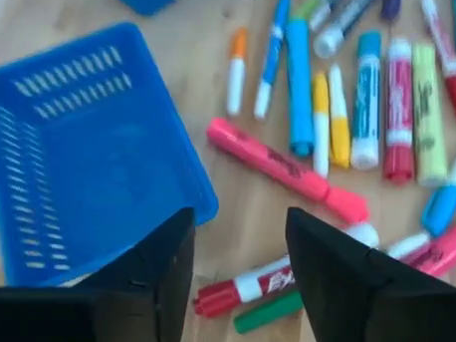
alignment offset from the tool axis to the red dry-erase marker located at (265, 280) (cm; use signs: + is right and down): (2.1, 7.4)
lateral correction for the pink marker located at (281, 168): right
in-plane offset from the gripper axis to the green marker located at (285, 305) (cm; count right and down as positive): (3.3, 8.7)
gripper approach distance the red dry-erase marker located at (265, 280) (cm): 6.2
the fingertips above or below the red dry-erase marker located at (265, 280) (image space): above
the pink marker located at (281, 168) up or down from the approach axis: down
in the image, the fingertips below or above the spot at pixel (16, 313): above
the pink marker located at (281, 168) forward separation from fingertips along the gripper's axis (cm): 11.2
